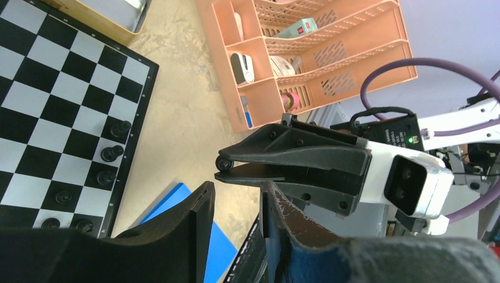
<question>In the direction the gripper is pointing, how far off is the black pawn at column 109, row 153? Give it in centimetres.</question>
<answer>About 12.5 centimetres.</answer>
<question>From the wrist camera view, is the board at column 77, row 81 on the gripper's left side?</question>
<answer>yes</answer>
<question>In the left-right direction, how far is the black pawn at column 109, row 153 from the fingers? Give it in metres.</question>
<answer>Something like 0.175 metres left.</answer>
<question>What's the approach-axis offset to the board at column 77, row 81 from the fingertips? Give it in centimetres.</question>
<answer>Around 18.8 centimetres forward.</answer>
